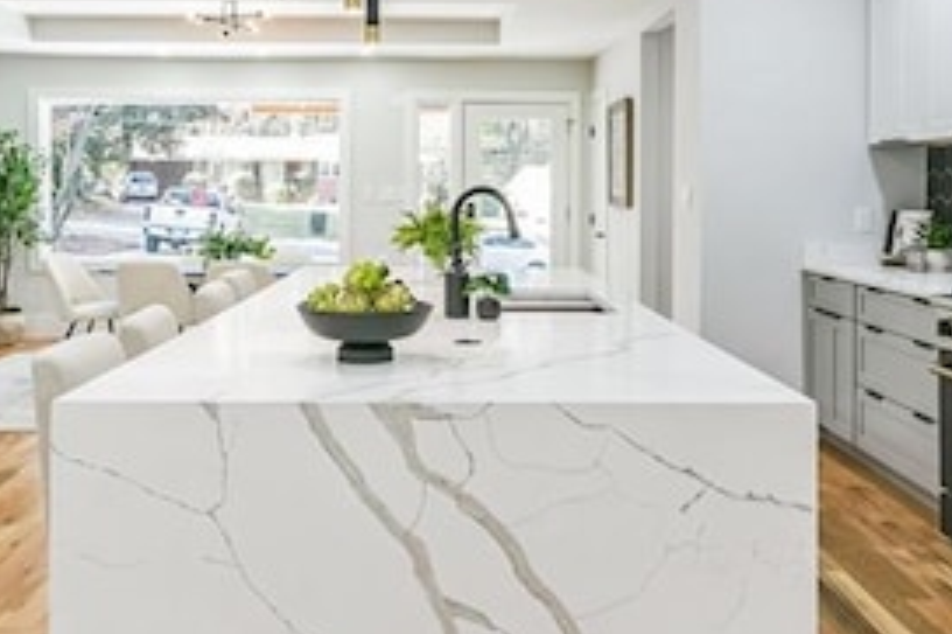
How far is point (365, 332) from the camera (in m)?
2.180
